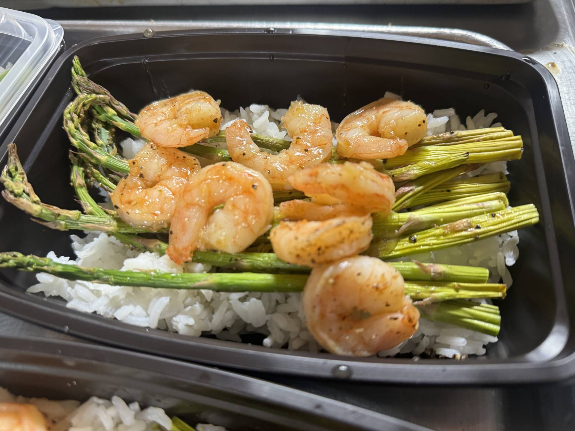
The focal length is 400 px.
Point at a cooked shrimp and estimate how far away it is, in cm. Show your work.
Position in the image: (359, 306)
Edges: (303, 291), (417, 322)
Apparent size = sqrt((417 - 303)^2 + (322 - 291)^2) = 118 px
Physical size ≈ 4.1 cm
Depth = focal length * physical size / apparent size = 400 * 4.1 / 118 = 13.9 cm
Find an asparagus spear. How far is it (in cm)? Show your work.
Position in the image: (458, 233)
Edges: (369, 253), (538, 213)
Apparent size = sqrt((538 - 369)^2 + (253 - 213)^2) = 174 px
Physical size ≈ 6.9 cm
Depth = focal length * physical size / apparent size = 400 * 6.9 / 174 = 15.9 cm
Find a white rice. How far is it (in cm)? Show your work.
Position in the image: (263, 307)
Edges: (28, 289), (518, 251)
Apparent size = sqrt((518 - 28)^2 + (289 - 251)^2) = 491 px
Physical size ≈ 20.5 cm
Depth = focal length * physical size / apparent size = 400 * 20.5 / 491 = 16.7 cm
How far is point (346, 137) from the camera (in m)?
0.173
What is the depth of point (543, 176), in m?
0.166
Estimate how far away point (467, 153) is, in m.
0.172
